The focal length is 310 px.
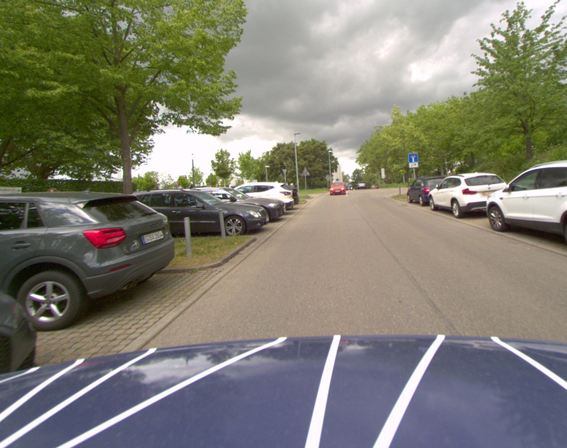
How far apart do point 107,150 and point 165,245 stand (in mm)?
16187

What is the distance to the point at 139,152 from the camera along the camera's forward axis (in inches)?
1224

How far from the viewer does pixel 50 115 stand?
7.28 meters

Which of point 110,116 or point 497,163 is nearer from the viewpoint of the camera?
point 110,116

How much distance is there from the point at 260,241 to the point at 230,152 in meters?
25.4

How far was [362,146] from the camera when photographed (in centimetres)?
6659

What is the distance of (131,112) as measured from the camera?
24.1ft

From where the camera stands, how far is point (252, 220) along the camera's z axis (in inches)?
372

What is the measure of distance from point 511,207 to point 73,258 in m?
7.96

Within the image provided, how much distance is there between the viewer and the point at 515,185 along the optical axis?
20.6ft

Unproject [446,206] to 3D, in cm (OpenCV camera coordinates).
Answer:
(618, -60, 1071)

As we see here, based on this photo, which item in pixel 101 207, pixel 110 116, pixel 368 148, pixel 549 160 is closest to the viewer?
pixel 101 207

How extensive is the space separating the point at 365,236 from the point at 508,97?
13956 mm

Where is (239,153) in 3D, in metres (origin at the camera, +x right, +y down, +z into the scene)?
(-5.60, -9.63, 42.42)

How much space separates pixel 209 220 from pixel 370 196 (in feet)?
67.1

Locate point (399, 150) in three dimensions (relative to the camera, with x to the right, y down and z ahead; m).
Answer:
(8.03, -4.99, 19.69)

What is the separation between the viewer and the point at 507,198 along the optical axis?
21.8 ft

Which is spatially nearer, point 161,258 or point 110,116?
point 161,258

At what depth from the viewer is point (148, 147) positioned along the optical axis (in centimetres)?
3307

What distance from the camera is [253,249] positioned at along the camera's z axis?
26.9 ft

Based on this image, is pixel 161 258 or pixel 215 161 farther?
pixel 215 161

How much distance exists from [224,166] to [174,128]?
942 inches

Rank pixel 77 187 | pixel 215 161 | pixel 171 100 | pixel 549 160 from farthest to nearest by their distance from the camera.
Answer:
pixel 215 161, pixel 77 187, pixel 549 160, pixel 171 100
